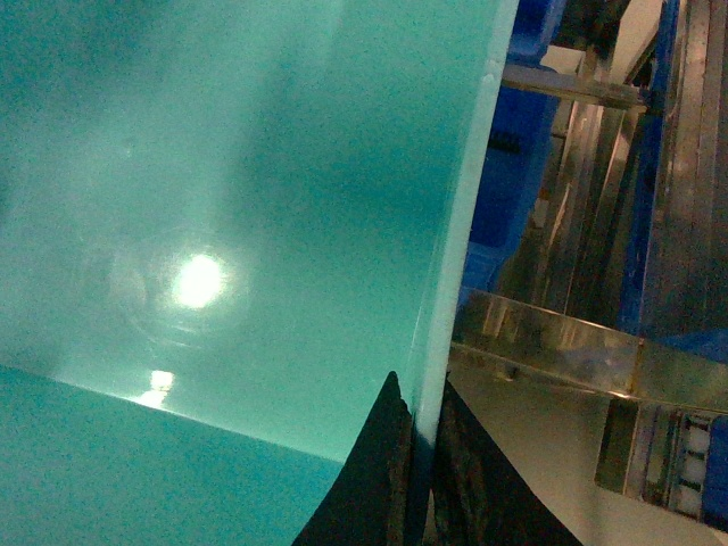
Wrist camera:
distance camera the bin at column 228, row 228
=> It's 19.2 centimeters away.
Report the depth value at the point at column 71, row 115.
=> About 20.6 centimeters from the camera.
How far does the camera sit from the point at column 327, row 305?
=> Close to 18.4 centimeters.
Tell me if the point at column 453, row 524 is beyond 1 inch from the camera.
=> yes
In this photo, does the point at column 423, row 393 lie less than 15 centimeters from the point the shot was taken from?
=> yes
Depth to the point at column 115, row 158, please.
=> 20.2 centimeters or so.
